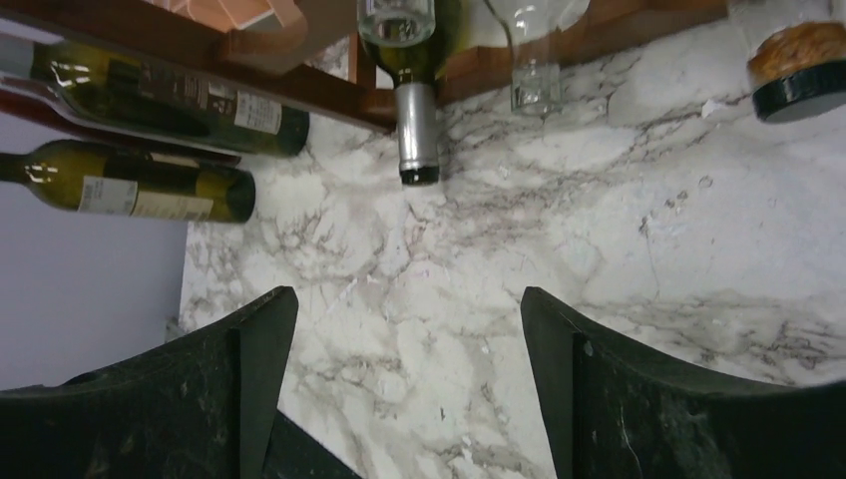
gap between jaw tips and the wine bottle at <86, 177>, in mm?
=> Close to 441 mm.
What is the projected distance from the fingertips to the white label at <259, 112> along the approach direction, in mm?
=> Around 289 mm to go.
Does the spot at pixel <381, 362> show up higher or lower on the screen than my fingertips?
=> The spot at pixel <381, 362> is lower in the picture.
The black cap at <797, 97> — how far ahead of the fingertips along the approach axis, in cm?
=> Around 5.2 cm to go.
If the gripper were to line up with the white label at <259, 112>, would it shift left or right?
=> That's left.
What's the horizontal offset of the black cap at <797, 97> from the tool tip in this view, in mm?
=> 135 mm to the right.
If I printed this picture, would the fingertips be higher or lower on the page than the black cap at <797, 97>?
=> In the picture, the fingertips appear lower than the black cap at <797, 97>.
